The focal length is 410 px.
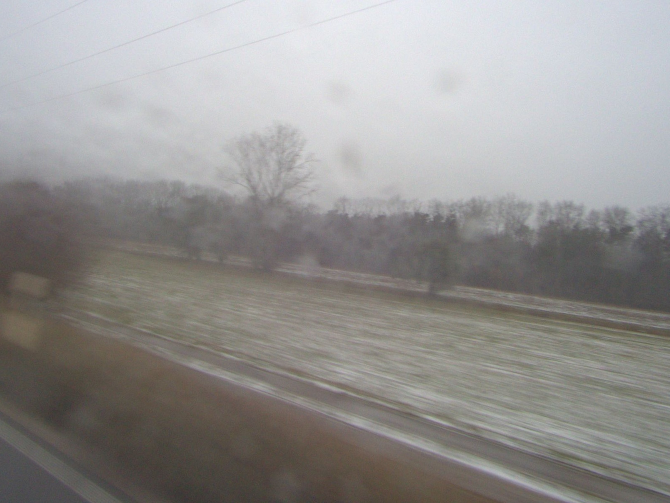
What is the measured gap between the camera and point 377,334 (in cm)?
2495

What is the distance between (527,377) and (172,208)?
2611 inches

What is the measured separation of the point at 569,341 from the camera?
33096mm

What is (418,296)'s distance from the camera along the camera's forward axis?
187 ft

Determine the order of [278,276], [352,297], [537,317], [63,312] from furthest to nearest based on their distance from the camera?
[278,276], [537,317], [352,297], [63,312]

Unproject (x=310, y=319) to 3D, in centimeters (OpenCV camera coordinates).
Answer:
(-172, 447, 2786)

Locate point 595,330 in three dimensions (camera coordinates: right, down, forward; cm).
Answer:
(2596, 768, 4214)

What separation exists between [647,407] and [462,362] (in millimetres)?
7070

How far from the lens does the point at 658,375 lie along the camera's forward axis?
23.8 meters

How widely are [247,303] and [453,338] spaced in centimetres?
1558

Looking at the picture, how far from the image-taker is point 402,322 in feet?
106

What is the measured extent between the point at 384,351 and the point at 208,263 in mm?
56371

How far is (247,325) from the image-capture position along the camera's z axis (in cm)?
2305

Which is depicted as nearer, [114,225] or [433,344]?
[114,225]

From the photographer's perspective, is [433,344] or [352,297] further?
[352,297]

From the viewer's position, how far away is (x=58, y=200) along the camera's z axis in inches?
397

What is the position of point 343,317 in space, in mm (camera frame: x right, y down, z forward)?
(585, 4748, 30495)

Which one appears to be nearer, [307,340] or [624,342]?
[307,340]

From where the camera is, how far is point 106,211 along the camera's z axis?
9377mm

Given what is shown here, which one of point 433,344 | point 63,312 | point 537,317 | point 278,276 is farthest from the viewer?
point 278,276

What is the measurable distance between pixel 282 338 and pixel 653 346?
111 ft

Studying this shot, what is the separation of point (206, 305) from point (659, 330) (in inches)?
1911

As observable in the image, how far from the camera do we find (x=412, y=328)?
29.5m
